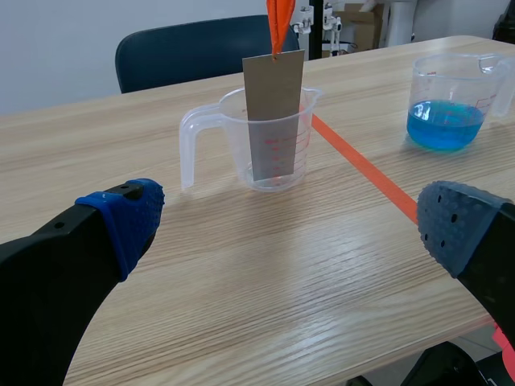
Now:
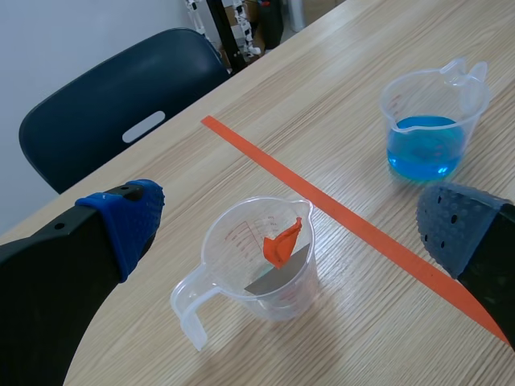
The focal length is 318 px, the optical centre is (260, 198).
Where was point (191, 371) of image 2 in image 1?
[168, 203]
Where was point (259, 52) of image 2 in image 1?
hidden
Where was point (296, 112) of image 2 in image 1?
[344, 90]
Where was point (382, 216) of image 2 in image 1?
[382, 160]
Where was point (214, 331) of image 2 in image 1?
[201, 188]
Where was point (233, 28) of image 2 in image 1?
hidden
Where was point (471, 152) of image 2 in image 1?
[486, 143]
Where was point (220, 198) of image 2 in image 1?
hidden
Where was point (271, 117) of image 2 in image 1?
[322, 88]
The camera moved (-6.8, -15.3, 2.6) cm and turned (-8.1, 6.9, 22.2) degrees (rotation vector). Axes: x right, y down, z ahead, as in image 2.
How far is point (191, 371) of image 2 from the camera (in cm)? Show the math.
In image 1: (168, 203)
Lens distortion: small
Corrected for the turn = (168, 203) rotated by (8.1, -6.9, -22.2) degrees = (126, 202)
Parallax in y = 202 − 371 = -169 px
Pixels from centre = 202 − 198 = 4 px
Depth = (focal length × move down − pixels from centre × move ahead) / parallax = (318 × (-15.3) − 4 × 2.6) / (-169) = (-4865.4 − 10.4) / (-169) = -4875.8 / (-169) = 28.9 cm
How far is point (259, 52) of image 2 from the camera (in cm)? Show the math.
In image 1: hidden, so can't triangulate
Depth by eye ≈ 198.9 cm
